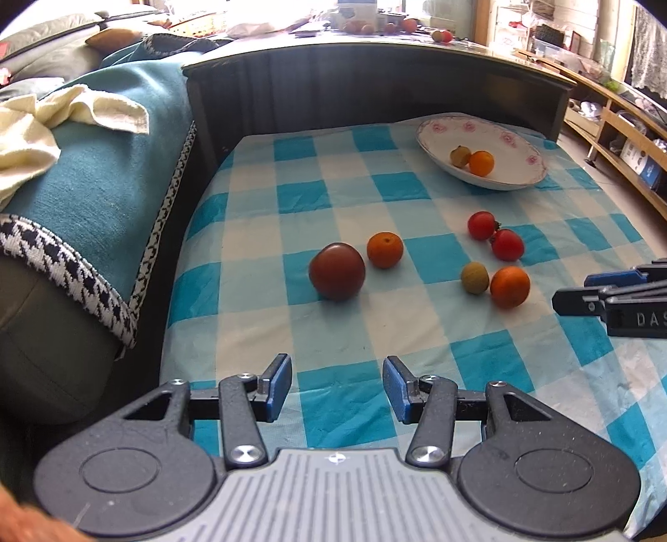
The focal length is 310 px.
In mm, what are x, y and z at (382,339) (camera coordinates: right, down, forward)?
(33, 35, 214)

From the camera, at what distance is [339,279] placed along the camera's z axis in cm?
21.4

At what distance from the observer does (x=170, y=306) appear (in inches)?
9.42

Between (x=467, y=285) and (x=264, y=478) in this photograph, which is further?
(x=467, y=285)

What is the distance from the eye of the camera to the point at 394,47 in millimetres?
305

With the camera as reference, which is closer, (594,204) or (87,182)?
(87,182)

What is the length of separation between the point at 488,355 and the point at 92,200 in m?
0.302

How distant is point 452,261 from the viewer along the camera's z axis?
0.851 ft

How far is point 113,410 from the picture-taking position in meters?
0.185

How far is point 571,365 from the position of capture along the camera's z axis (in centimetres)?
18.9

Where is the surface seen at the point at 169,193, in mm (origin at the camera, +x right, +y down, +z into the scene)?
(-178, -102, 286)

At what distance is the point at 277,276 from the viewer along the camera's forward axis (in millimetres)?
249

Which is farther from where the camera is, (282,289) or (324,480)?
(282,289)

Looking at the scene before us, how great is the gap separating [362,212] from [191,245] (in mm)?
173

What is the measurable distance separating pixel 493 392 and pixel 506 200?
0.995ft

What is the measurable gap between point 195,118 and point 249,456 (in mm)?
431

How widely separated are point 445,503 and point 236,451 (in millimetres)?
46

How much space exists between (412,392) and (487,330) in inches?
5.77

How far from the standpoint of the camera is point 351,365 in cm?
20.1

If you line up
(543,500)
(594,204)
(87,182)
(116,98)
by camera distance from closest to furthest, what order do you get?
(543,500)
(87,182)
(116,98)
(594,204)

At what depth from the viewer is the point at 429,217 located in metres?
0.295

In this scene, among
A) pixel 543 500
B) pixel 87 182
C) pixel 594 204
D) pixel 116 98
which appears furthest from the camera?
pixel 594 204

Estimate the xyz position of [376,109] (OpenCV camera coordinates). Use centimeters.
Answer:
(5.9, -25.8, 38.9)
